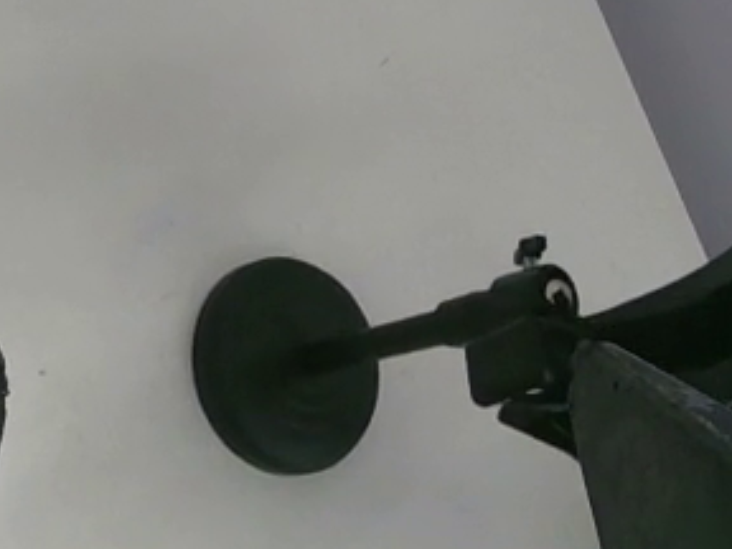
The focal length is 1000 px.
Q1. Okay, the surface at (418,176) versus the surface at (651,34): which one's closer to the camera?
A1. The surface at (418,176).

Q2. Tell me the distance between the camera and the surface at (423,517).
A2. About 22.3 inches.

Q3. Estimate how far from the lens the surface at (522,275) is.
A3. About 15.9 inches.

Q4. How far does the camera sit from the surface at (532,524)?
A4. About 24.7 inches.

